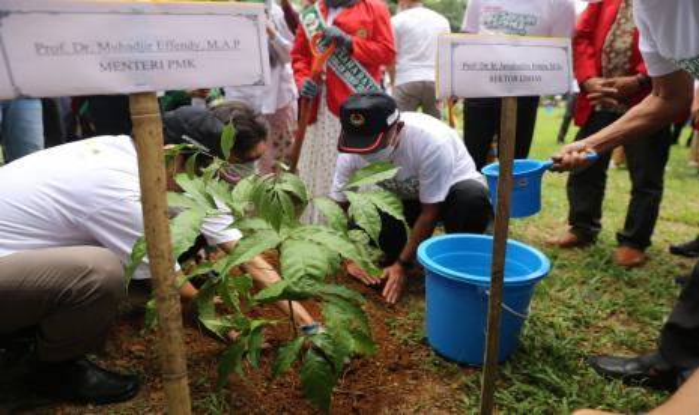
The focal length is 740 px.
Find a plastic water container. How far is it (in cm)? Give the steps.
Position in the image: (472, 293)
Opposite edges: (450, 358), (492, 238)
Apparent size = sqrt((492 - 450)^2 + (358 - 238)^2) = 127 px
Real size: about 36.2 cm
Depth = focal length * real size / apparent size = 740 * 36.2 / 127 = 210.9 cm
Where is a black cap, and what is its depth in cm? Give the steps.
Position in the image: (194, 130)
Opposite edges: (163, 116), (220, 139)
Apparent size = sqrt((220 - 163)^2 + (139 - 116)^2) = 61 px
Real size: about 16.8 cm
Depth = focal length * real size / apparent size = 740 * 16.8 / 61 = 203.8 cm
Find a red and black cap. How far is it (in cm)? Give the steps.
Position in the image: (366, 122)
Opposite edges: (346, 152), (384, 93)
Apparent size = sqrt((384 - 346)^2 + (152 - 93)^2) = 70 px
Real size: about 21.9 cm
Depth = focal length * real size / apparent size = 740 * 21.9 / 70 = 231.5 cm
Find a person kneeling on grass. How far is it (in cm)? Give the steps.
Position in the image: (415, 179)
Opposite edges: (375, 92), (430, 235)
Apparent size = sqrt((430 - 375)^2 + (235 - 92)^2) = 153 px
Real size: about 52.0 cm
Depth = focal length * real size / apparent size = 740 * 52.0 / 153 = 251.5 cm
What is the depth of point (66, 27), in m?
1.27
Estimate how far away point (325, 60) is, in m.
2.96
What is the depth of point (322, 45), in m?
2.96
